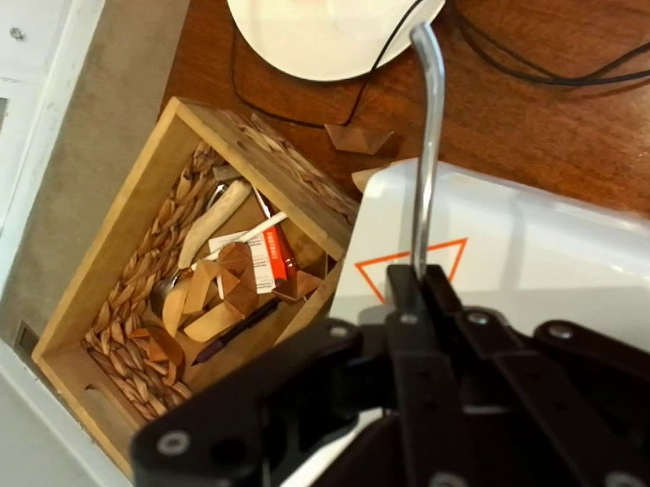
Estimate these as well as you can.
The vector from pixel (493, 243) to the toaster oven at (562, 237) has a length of twenty-seven millimetres.
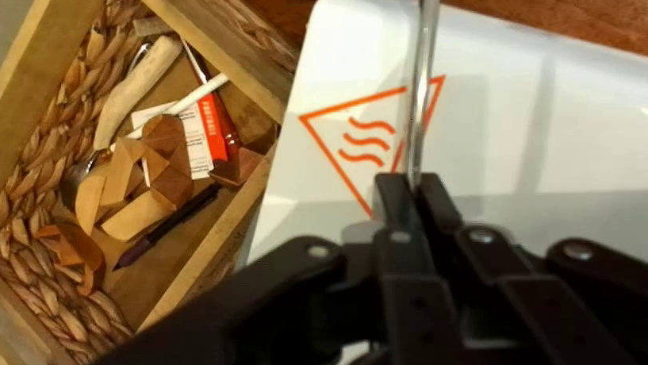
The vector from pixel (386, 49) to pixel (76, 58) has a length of two hundred ninety-two millimetres.
